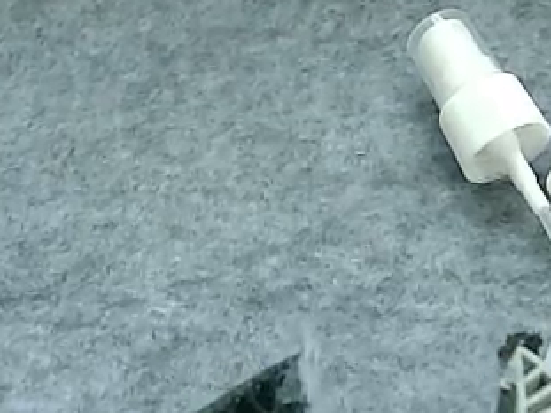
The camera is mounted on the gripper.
camera to the spot at [544, 185] distance pls
(in inches)
7.7

camera to the spot at [426, 7] distance pls
(in inches)
9.2

camera to the spot at [43, 144] distance pls
(in inches)
9.7

